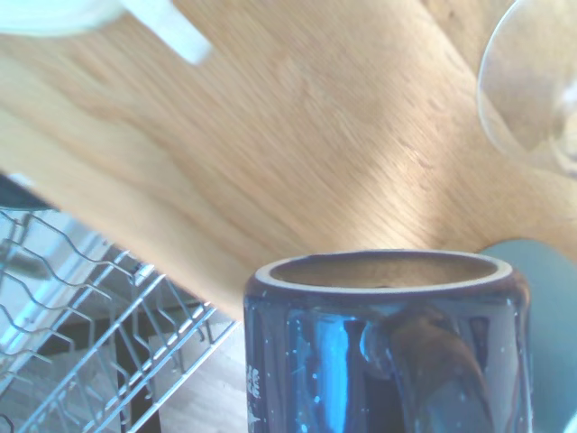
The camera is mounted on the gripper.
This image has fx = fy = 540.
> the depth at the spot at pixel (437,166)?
~25.0 centimetres
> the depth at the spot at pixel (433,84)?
~23.2 centimetres
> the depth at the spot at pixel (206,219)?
~22.5 centimetres
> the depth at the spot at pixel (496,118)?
~25.0 centimetres
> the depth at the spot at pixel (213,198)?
~22.1 centimetres
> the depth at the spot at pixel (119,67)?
~19.1 centimetres
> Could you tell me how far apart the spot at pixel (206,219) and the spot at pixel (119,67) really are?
~6.8 centimetres
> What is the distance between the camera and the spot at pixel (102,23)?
~18.3 centimetres
